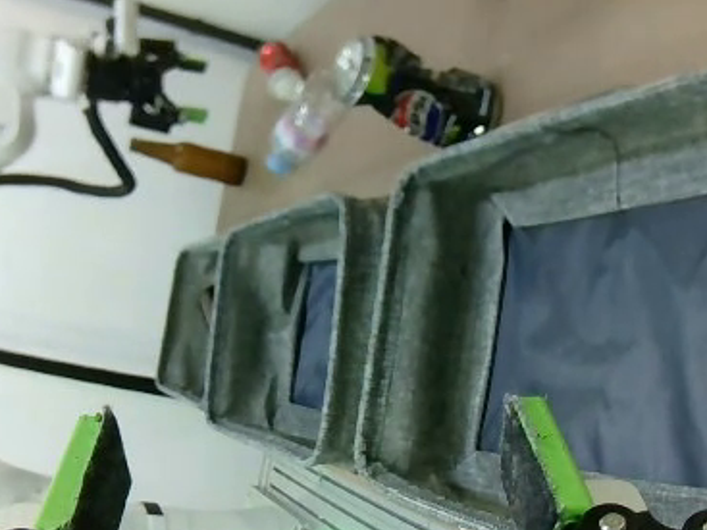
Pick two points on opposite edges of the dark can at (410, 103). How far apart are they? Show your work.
Real span ≈ 5.0 cm
Edges: (401, 127), (425, 68)
Apparent span = √((425 - 401)² + (127 - 68)²) = 64 px
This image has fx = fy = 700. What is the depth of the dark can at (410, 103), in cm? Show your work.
Distance = focal length · real span / apparent span = 700 · 5.0 / 64 = 54.7 cm
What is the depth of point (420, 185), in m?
0.482
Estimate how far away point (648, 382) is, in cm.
34.1
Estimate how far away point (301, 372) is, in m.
0.748
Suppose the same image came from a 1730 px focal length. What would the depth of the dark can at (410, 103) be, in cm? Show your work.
Distance = focal length · real span / apparent span = 1730 · 5.0 / 64 = 135.2 cm
